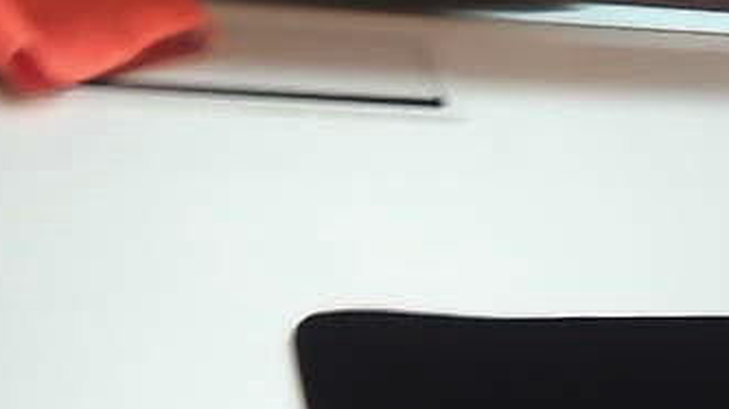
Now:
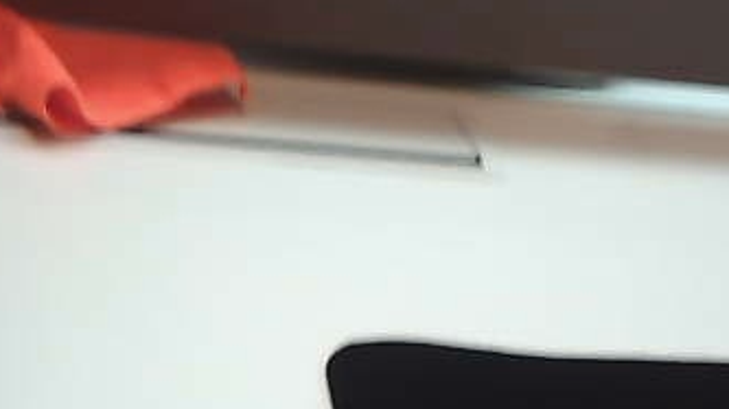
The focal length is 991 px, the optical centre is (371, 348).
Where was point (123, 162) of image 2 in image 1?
[91, 118]
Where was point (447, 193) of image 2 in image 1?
[411, 141]
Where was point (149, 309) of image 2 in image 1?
[124, 286]
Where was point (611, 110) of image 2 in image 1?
[575, 32]
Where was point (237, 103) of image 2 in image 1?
[203, 48]
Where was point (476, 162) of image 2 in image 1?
[441, 102]
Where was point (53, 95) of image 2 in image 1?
[18, 55]
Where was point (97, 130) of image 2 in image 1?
[63, 86]
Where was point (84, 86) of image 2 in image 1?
[49, 38]
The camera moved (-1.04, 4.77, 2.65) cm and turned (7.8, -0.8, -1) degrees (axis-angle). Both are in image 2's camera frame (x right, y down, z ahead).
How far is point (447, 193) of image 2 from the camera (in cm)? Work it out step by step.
In image 1: (411, 141)
Lens distortion: small
Corrected for the turn = (411, 141) rotated by (-7.8, 0.8, 1) degrees = (426, 279)
Shift in y = 279 - 193 = 86 px
Pixels from centre = 279 - 348 = -69 px
Depth = (focal length * move down - pixels from centre * move ahead) / shift = (991 * 4.77 - (-69) * 2.65) / 86 = (4727.07 - (-182.85)) / 86 = 4909.92 / 86 = 57.1 cm
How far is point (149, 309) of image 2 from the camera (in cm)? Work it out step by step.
In image 1: (124, 286)
Lens distortion: small
Corrected for the turn = (124, 286) rotated by (-7.8, 0.8, 1) degrees = (138, 417)
Shift in y = 417 - 309 = 108 px
Pixels from centre = 417 - 348 = 69 px
Depth = (focal length * move down - pixels from centre * move ahead) / shift = (991 * 4.77 - 69 * 2.65) / 108 = (4727.07 - 182.85) / 108 = 4544.22 / 108 = 42.1 cm
